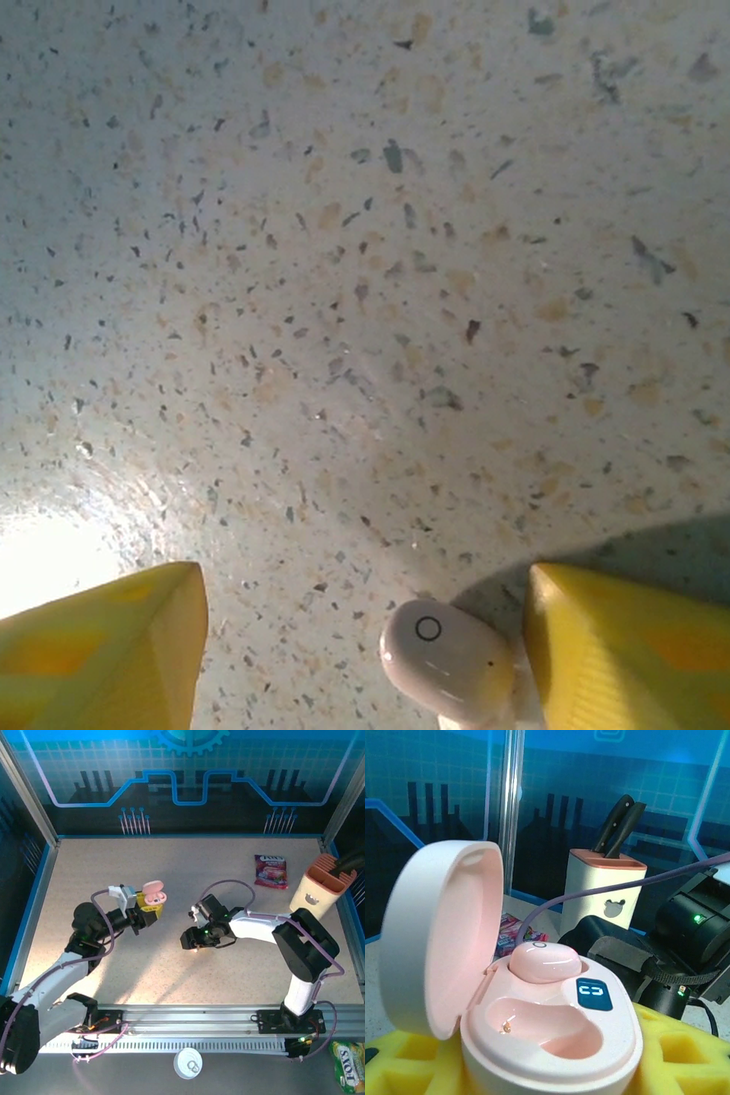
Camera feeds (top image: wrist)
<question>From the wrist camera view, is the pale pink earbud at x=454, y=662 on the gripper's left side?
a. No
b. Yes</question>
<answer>a. No</answer>
